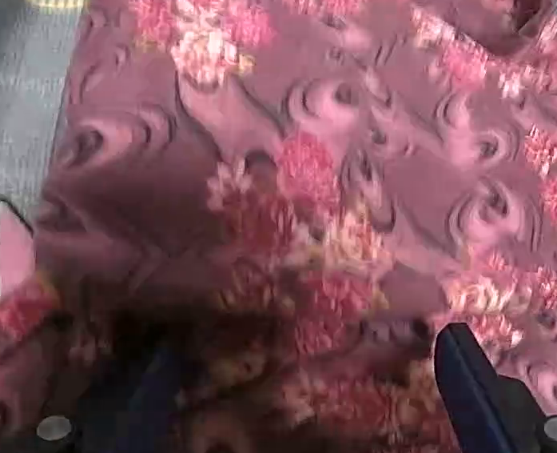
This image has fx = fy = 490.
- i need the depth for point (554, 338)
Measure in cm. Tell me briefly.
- The range from the camera to point (554, 338) is 17.3 centimeters.
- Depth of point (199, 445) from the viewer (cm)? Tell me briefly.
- In this image, the depth of point (199, 445) is roughly 11.2 centimeters.
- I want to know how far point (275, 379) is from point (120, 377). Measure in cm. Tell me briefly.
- distance from point (275, 379) to point (120, 377) is roughly 4.8 centimeters
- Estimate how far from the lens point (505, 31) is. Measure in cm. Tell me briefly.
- Seen from the camera, point (505, 31) lies at a depth of 25.4 centimeters.
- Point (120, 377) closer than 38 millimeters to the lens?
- no
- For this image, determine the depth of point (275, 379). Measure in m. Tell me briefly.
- Point (275, 379) is at a depth of 0.127 meters.
